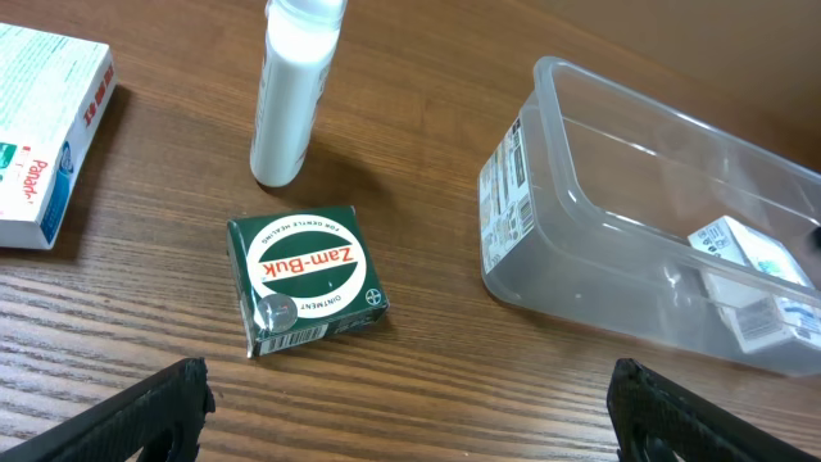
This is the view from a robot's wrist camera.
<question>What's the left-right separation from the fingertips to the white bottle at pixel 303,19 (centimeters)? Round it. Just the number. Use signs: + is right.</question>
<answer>-5</answer>
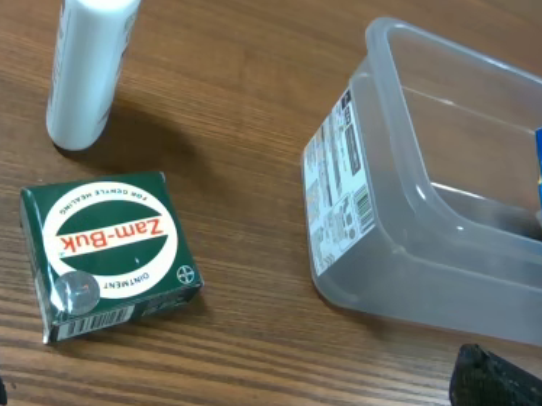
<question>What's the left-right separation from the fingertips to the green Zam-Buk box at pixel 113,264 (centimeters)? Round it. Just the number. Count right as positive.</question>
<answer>-5</answer>
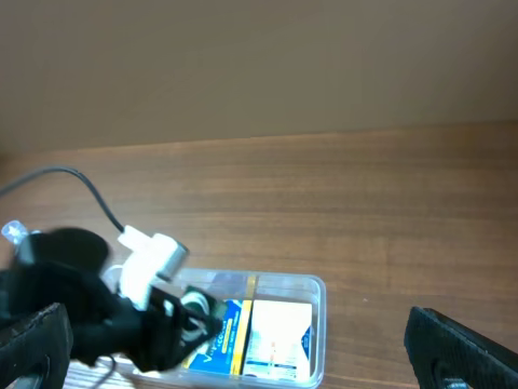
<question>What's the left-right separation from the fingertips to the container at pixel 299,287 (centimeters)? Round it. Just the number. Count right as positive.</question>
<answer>7</answer>
